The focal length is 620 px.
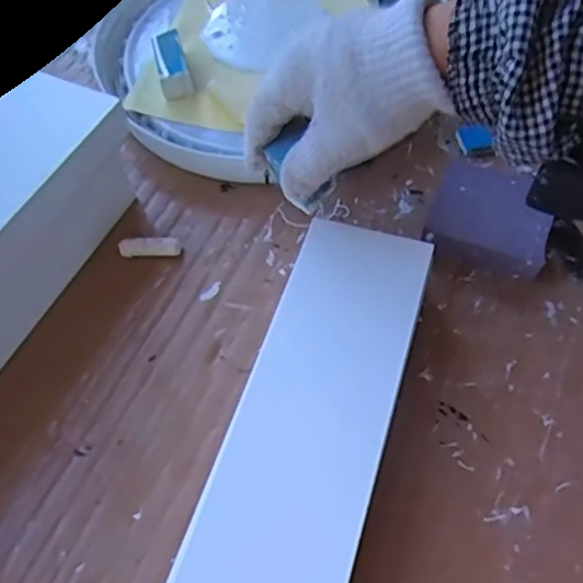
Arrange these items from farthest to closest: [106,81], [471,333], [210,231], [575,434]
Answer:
[106,81]
[210,231]
[471,333]
[575,434]

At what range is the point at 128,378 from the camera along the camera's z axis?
41.2 cm

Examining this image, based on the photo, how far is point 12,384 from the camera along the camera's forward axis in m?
0.41

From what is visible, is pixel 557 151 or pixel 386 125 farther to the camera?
pixel 386 125

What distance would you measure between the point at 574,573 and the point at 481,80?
0.27 metres

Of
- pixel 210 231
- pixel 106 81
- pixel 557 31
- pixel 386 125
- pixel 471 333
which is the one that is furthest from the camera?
pixel 106 81

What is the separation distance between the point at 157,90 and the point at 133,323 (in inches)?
8.36

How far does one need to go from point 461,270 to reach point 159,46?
1.047ft

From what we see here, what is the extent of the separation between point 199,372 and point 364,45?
22.5 cm

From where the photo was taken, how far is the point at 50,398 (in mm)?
410

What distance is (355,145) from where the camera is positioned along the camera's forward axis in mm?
348

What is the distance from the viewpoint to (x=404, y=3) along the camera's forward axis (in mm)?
319

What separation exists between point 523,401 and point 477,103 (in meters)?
0.19

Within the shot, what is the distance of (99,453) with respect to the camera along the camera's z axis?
0.39 metres

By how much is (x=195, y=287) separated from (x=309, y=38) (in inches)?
7.43

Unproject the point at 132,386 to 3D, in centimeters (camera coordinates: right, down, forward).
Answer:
(-10.5, 6.2, 40.9)

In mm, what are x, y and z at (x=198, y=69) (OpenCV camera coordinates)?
(-81, -193, 542)

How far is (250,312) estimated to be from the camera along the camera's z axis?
0.43 metres

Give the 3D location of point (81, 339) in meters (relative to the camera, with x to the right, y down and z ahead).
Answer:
(-0.144, 0.033, 0.428)

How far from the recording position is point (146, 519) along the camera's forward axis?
0.36m

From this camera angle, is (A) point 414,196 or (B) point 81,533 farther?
(A) point 414,196

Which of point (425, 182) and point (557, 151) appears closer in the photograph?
point (557, 151)

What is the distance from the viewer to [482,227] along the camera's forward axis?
42.9 centimetres
